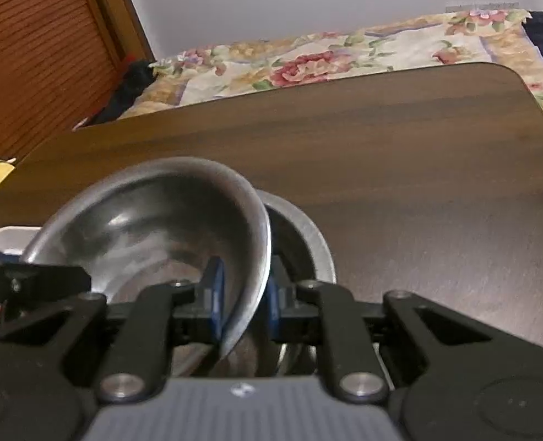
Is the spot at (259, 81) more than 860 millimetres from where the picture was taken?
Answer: Yep
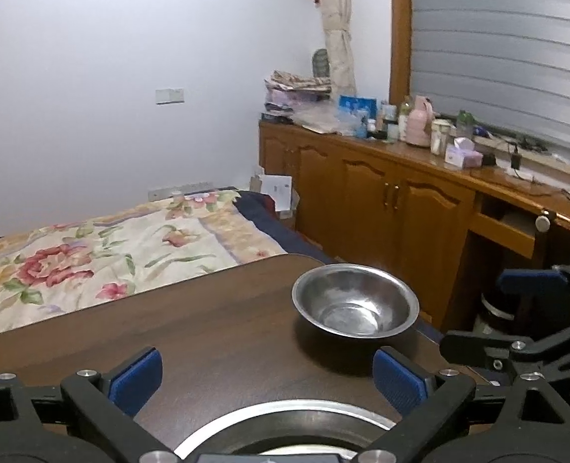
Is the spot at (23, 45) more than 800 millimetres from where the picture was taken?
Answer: Yep
